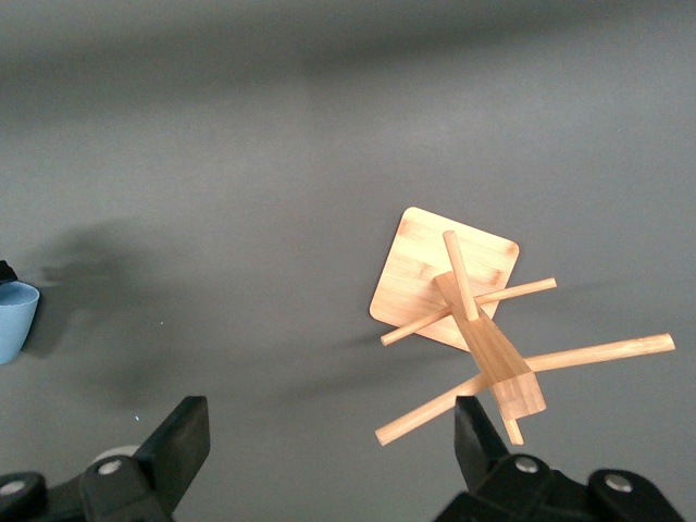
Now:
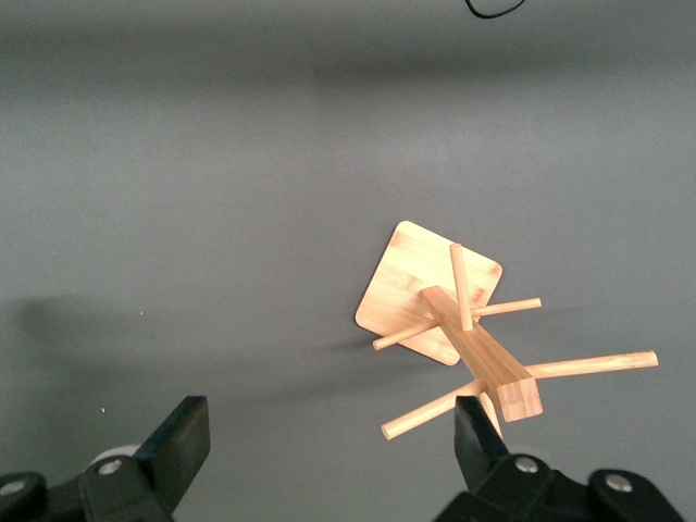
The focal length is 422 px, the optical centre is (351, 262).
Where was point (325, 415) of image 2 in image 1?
[349, 410]
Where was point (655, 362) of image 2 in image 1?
[671, 346]
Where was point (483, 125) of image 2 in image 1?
[485, 97]
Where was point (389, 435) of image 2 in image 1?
[383, 441]
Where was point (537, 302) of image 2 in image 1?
[552, 283]
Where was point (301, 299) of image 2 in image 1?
[314, 296]
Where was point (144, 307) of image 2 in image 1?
[163, 316]
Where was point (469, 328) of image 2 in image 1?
[474, 318]
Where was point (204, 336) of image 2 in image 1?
[223, 340]
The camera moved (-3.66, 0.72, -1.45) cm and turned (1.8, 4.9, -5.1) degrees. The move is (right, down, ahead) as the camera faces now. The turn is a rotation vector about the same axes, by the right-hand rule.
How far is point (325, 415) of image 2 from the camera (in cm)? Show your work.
Match in image 1: (349, 410)
Lens distortion: small
With the camera's turn undone = (349, 410) rotated by (-1.8, -4.9, 5.1) degrees = (299, 424)
Disparity in x = 299 − 325 = -26 px
Pixels from centre = 299 − 351 = -52 px
Depth = (focal length × move right − pixels from centre × move ahead) ÷ disparity = (422 × (-3.66) − (-52) × (-1.45)) ÷ (-26) = (-1544.52 − 75.4) ÷ (-26) = -1619.92 ÷ (-26) = 62.3 cm
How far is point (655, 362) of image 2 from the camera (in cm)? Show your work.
Match in image 1: (671, 346)
Lens distortion: small
With the camera's turn undone = (671, 346) rotated by (-1.8, -4.9, 5.1) degrees = (611, 380)
Disparity in x = 611 − 655 = -44 px
Pixels from centre = 611 − 351 = 260 px
Depth = (focal length × move right − pixels from centre × move ahead) ÷ disparity = (422 × (-3.66) − 260 × (-1.45)) ÷ (-44) = (-1544.52 − (-377)) ÷ (-44) = -1167.52 ÷ (-44) = 26.5 cm
